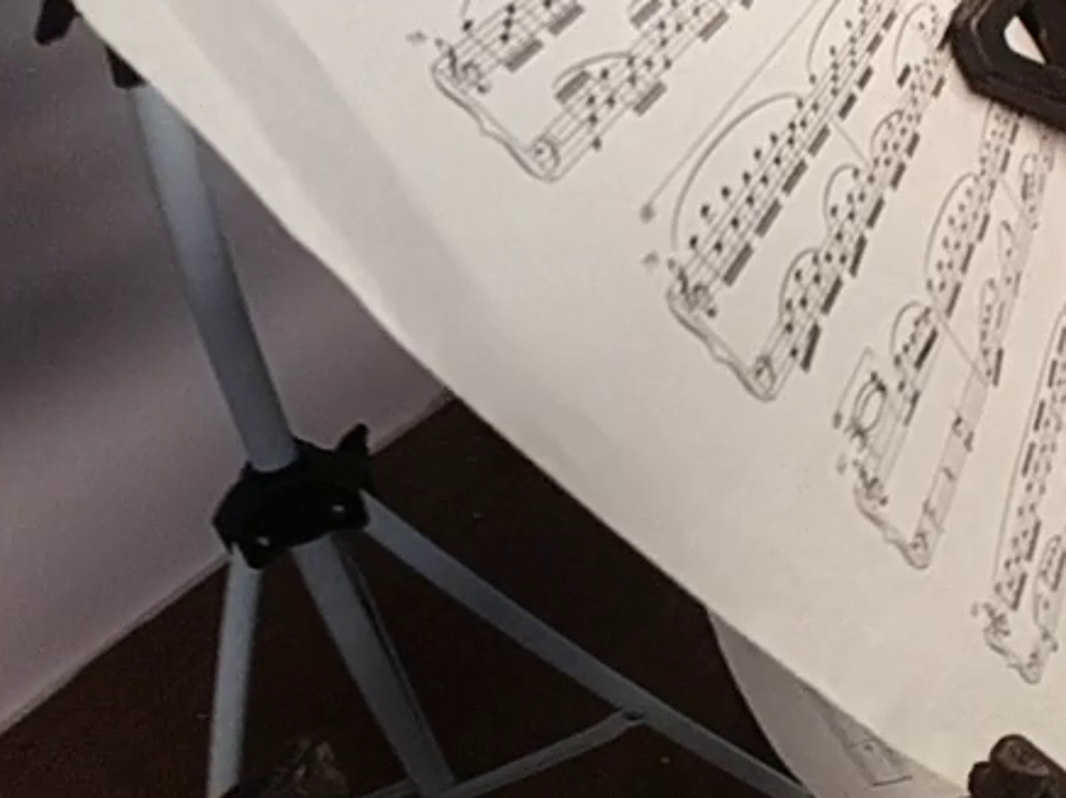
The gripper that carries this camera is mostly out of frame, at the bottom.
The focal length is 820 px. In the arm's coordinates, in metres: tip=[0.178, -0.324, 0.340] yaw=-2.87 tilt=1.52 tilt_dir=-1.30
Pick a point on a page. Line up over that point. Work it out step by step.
Page: at (562, 37)
Spot straight below the gripper: below the image
Error right in the image: about -0.010 m
Error up in the image: about 0.081 m
Image right, in the arm's axes = (cos(yaw), sin(yaw)) = (cos(-2.87), sin(-2.87)) = (-0.963, -0.268)
Image up, in the arm's axes = (-sin(yaw), cos(yaw)) = (0.268, -0.963)
Move = error right * image right + error up * image up = -0.010 * (-0.963, -0.268) + 0.081 * (0.268, -0.963) = (0.031, -0.075) m
New position = tip + move = (0.178, -0.324) + (0.031, -0.075) = (0.209, -0.399) m
Length of the move = sqrt(0.031^2 + (-0.075)^2) = 0.081 m
Already lined up (within 0.02 m)? 0.081 >= 0.02, so no
